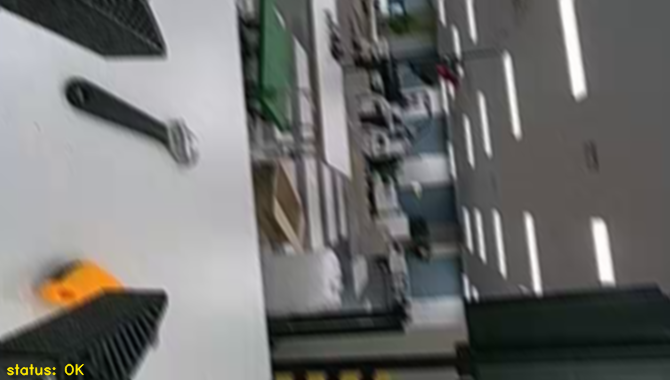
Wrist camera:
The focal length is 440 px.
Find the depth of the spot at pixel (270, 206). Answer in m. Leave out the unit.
2.91

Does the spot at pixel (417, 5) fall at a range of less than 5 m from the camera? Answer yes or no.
No.

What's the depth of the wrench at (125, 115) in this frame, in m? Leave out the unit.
0.37

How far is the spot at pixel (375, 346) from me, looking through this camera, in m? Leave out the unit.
2.64

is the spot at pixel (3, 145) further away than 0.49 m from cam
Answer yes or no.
No.

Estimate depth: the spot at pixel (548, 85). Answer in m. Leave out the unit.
5.07

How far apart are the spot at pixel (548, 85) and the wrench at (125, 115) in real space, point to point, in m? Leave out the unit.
5.52

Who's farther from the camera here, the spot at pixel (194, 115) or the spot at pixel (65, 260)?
spot at pixel (194, 115)

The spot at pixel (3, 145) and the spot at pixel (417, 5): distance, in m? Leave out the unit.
11.99

